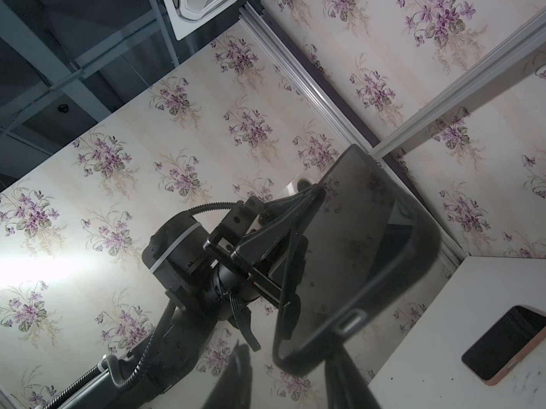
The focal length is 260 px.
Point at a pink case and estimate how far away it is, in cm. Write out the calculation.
Pixel: (507, 343)
Edge pixels: (474, 374), (539, 312)
Apparent size = sqrt((539 - 474)^2 + (374 - 312)^2) = 90 px
Actual size: about 15.1 cm
Distance = focal length * actual size / apparent size = 260 * 15.1 / 90 = 43.6 cm
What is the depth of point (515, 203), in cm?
55.2
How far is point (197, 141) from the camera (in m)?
0.72
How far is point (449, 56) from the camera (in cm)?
49.3
